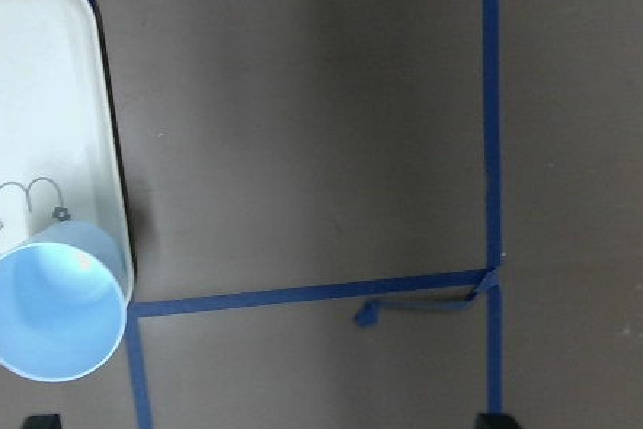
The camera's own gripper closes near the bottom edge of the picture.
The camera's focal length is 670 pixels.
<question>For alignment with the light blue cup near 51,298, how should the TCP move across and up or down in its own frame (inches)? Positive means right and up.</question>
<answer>-4.7, -1.6</answer>
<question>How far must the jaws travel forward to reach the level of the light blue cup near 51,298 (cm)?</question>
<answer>25.3</answer>
